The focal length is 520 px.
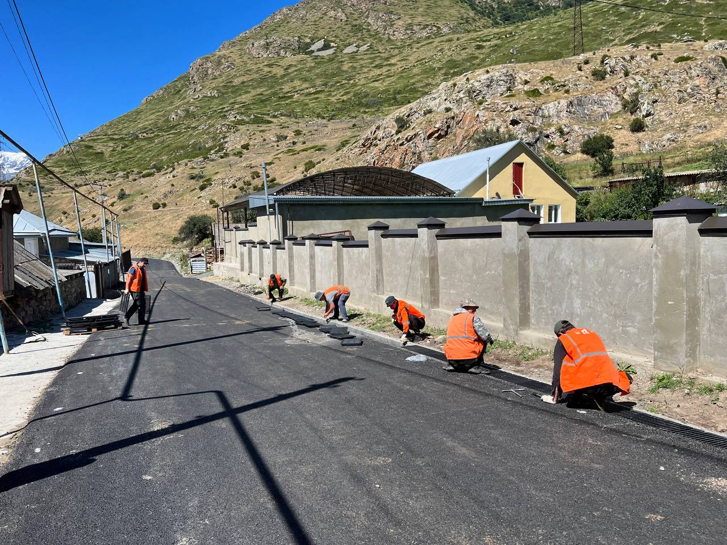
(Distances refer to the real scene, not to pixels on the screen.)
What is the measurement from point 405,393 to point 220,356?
4.73 meters

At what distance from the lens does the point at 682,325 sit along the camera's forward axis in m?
6.70

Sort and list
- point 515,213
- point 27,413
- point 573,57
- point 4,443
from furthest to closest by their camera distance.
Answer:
point 573,57
point 515,213
point 27,413
point 4,443

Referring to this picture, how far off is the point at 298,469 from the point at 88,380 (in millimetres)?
5785

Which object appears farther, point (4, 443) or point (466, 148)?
point (466, 148)

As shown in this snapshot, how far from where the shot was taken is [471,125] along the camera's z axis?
6059 cm

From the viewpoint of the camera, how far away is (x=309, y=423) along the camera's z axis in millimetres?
6203

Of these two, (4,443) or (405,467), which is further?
(4,443)

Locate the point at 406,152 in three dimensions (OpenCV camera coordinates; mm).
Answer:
(5238, -14603, 62969)

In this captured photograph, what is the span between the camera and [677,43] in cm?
7019

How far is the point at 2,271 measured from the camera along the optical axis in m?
12.1

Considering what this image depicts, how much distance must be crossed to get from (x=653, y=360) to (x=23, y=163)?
24798 millimetres

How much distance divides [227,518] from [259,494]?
1.41ft

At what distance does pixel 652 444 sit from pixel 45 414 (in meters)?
7.50

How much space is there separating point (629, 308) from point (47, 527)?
7.50 metres

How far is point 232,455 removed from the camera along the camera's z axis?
5277mm

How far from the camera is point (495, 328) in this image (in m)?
10.4

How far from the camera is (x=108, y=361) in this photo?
10547 millimetres

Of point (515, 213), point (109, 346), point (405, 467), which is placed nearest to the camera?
point (405, 467)

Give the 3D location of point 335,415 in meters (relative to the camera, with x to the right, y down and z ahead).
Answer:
(-0.35, 1.81, 6.49)

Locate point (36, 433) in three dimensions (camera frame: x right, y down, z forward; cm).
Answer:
(-395, 194, 622)

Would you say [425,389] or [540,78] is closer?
[425,389]

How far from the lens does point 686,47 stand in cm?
6675
